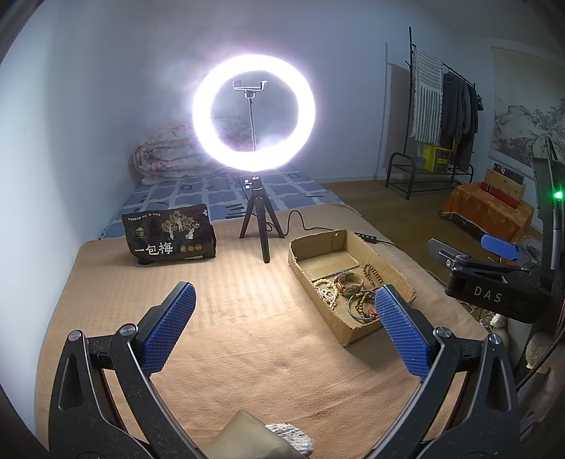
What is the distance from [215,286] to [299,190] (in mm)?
663

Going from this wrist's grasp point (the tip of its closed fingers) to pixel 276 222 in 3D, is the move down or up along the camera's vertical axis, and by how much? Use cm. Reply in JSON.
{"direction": "up", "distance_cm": 3.4}

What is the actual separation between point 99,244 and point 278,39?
1798mm

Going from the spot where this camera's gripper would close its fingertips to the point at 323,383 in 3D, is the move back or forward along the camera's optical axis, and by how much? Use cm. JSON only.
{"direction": "forward", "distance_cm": 13.1}

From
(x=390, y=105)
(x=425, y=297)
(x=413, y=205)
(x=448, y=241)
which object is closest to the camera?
(x=425, y=297)

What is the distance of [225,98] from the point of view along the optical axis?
1380 millimetres

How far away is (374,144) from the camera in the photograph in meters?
2.020

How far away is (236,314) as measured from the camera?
1.261 ft

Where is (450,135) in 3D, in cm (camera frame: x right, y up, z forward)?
(173.5, 90.2, 163.0)

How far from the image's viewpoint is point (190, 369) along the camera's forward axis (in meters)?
0.270

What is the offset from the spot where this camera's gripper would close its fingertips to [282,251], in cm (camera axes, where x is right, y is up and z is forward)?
(-0.1, -4.0, 44.0)

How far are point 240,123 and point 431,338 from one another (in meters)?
1.251

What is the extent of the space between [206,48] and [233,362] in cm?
179.4

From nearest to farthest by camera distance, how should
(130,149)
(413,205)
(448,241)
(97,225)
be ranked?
1. (97,225)
2. (130,149)
3. (448,241)
4. (413,205)

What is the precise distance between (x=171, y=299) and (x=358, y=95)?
2181 millimetres

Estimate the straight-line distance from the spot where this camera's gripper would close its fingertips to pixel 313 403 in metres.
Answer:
0.253

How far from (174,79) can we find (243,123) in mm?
737

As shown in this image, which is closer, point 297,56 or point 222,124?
point 222,124

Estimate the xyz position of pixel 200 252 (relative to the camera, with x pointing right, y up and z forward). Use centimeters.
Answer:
(-20.7, -7.5, 51.2)

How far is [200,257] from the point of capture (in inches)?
20.62

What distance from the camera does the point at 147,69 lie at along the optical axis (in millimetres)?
1050

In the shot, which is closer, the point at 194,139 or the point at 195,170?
the point at 194,139

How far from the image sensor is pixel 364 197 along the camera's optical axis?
1.786m

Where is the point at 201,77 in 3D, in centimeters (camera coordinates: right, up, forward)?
(-59.1, 105.4, 124.6)

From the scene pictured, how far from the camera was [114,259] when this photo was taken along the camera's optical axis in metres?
0.486

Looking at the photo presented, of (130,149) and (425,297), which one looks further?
(130,149)

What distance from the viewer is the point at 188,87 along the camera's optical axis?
1.250 m
